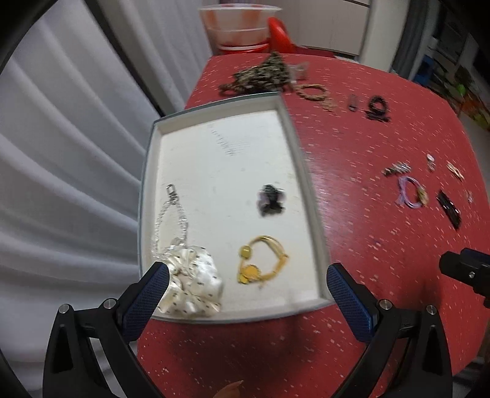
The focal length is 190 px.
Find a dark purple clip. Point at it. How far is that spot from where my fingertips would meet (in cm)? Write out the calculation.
Where the fingertips would meet: pixel (246, 257), depth ≈ 13.1 cm
Dark purple clip: pixel (269, 200), depth ≈ 20.8 cm
Forward = object depth − fingertip depth = 20.8 − 13.1 = 7.7 cm
Right of the fingertips ≈ 2.5 cm
Down from the fingertips ≈ -4.2 cm
Distance = √(forward² + right² + down²) = √(7.7² + 2.5² + (-4.2)²) = 9.1 cm
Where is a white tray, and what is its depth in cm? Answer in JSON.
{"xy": [220, 129], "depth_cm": 27.5}
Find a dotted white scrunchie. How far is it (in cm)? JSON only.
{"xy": [192, 284], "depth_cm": 17.4}
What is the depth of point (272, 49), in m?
0.593
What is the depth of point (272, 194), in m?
0.207
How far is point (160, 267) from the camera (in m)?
0.095
